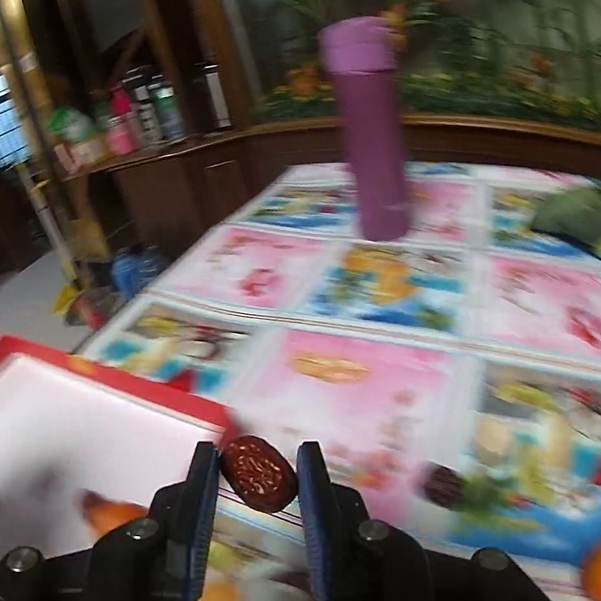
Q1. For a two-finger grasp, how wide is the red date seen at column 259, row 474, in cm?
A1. About 1.8 centimeters.

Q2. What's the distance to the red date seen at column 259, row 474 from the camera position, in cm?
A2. About 11.5 centimeters.

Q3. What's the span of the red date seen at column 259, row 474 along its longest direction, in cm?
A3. About 2.8 centimeters.

